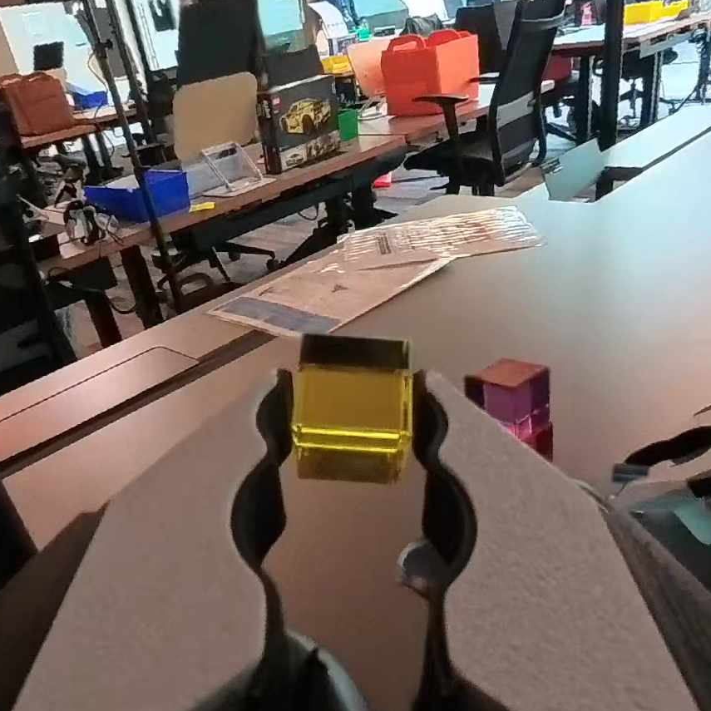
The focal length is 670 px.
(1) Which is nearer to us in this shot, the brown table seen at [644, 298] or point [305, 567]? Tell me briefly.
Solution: I'd say point [305, 567].
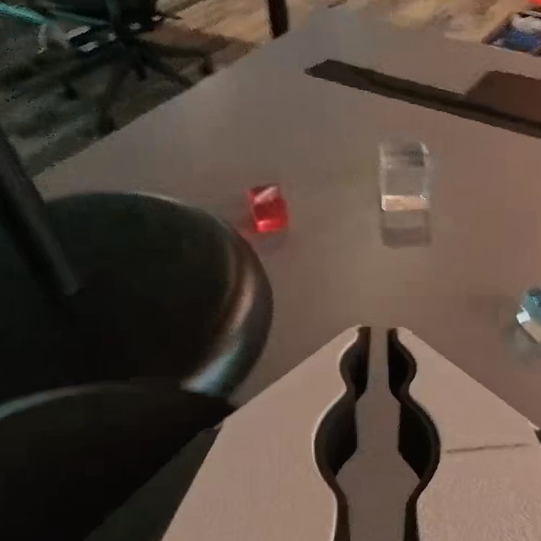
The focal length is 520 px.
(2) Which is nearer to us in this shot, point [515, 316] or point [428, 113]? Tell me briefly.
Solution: I'd say point [515, 316].
